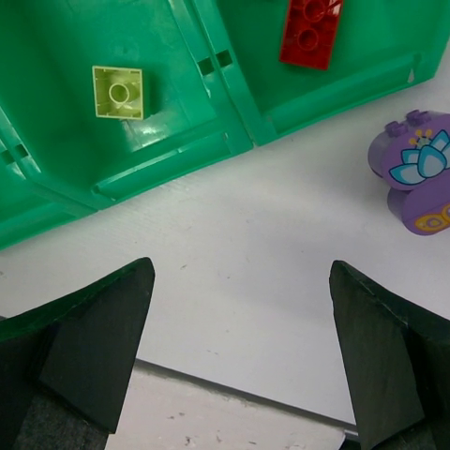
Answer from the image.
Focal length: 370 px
If the camera panned right, would the bright green plastic compartment tray seen at (x=34, y=163)'s distance from the centre of the view grow?

yes

A vertical line starts at the photo's centre and slides sideways. To reach a side edge without ever crossing the bright green plastic compartment tray seen at (x=34, y=163), which way should it slide, right or left?

right

To move the square yellow-green brick seen at (x=117, y=84) away from the middle of the image, do I slide it right or left?

left

